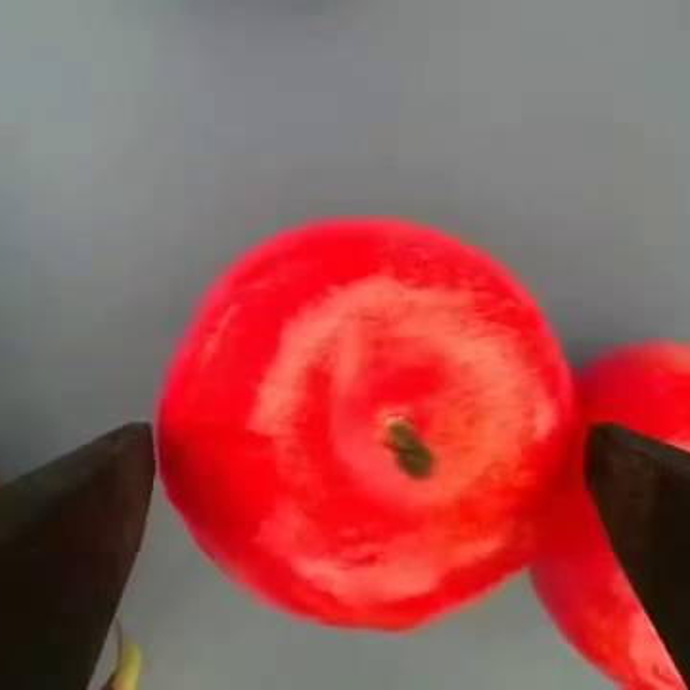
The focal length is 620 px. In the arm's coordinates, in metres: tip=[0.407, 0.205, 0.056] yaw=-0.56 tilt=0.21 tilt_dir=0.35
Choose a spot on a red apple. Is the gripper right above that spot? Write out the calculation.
Red apple: pixel (365, 422)
Spot straight below the gripper: (368, 459)
Gap right in the picture ≈ -0.005 m
Gap up in the picture ≈ 0.011 m
Picture right, in the arm's axes = (cos(yaw), sin(yaw)) = (cos(-0.56), sin(-0.56)) = (0.847, -0.531)
Picture up, in the arm's axes = (-sin(yaw), cos(yaw)) = (0.531, 0.847)
Move = gap right × picture right + gap up × picture up = -0.005 × (0.847, -0.531) + 0.011 × (0.531, 0.847) = (0.002, 0.012) m
Goal = tip + move = (0.407, 0.205) + (0.002, 0.012) = (0.409, 0.217) m
Distance to move = √(0.002² + 0.012²) = 0.012 m
Lined up (within 0.02 m)? 0.012 < 0.02, so yes
